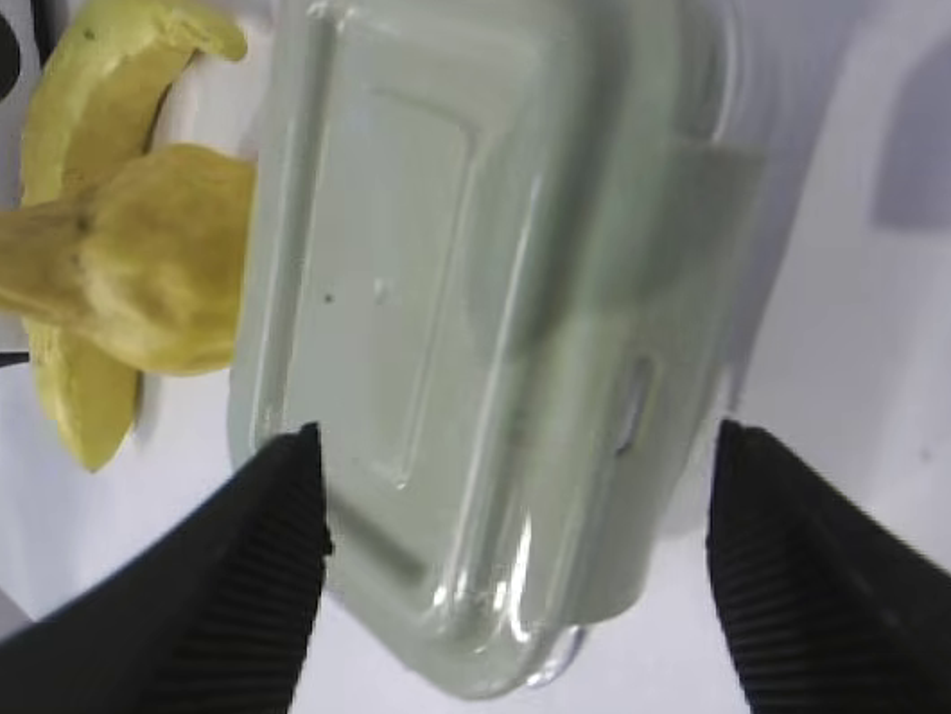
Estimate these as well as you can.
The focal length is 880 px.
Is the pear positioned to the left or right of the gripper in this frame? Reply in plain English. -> Measured against the claw, the pear lies left.
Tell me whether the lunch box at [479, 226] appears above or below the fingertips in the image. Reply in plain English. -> In the image, the lunch box at [479, 226] is above the fingertips.
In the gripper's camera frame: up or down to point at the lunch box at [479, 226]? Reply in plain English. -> To line up on the lunch box, the camera view shows the gripper should go up.
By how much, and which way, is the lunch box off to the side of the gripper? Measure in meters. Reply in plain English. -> I need to move sideways to line up with the lunch box, and the move is 0.005 m to the left.
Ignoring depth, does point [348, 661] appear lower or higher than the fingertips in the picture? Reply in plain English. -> Point [348, 661] is lower in the picture.
